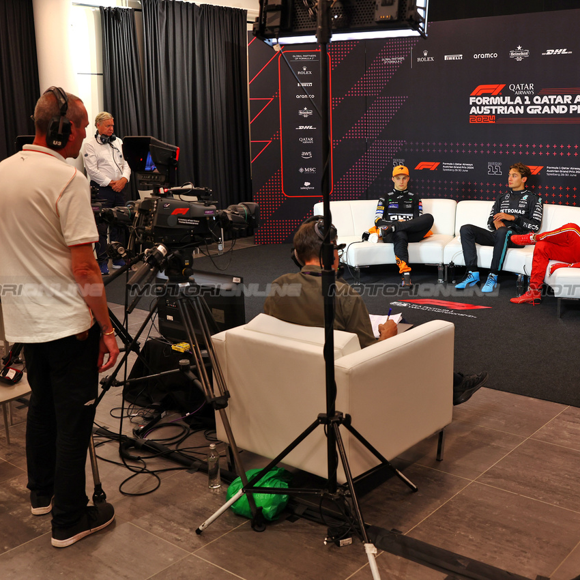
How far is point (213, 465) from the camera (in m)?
2.844
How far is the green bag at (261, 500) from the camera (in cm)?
261.5
